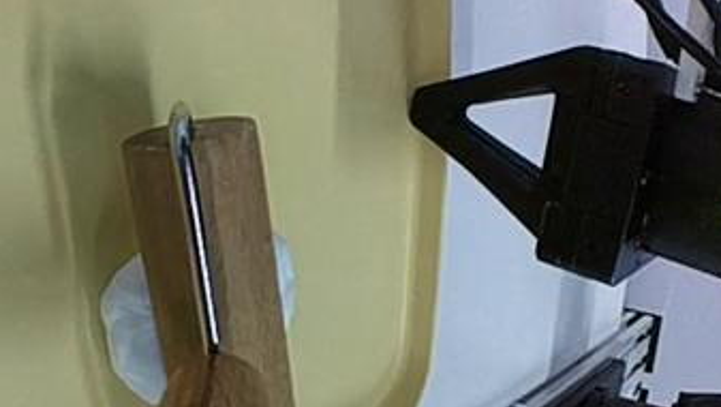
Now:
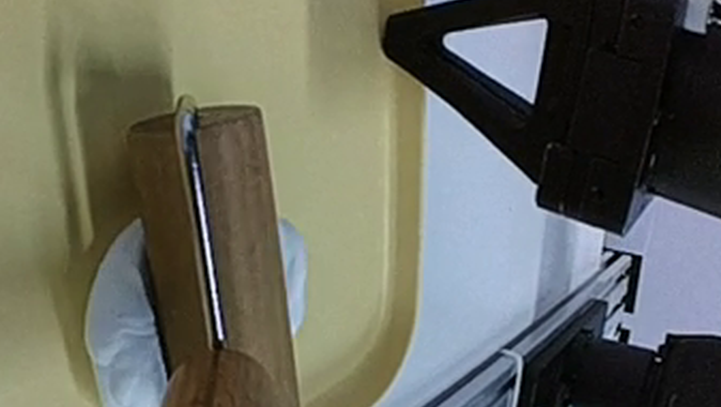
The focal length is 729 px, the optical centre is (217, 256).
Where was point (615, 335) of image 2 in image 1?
[633, 394]
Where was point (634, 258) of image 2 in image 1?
[655, 318]
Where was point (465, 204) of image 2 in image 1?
[478, 262]
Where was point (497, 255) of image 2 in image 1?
[510, 313]
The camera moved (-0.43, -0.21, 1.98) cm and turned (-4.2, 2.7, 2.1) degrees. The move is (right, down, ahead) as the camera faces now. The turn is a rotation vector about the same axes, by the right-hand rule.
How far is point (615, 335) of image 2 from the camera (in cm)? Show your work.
Same point in image 1: (633, 394)
Lens distortion: too large to triangulate
Depth by eye ≈ 60.6 cm
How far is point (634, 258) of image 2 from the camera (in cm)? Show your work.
Same point in image 1: (655, 318)
Lens distortion: too large to triangulate
Depth by eye ≈ 60.7 cm
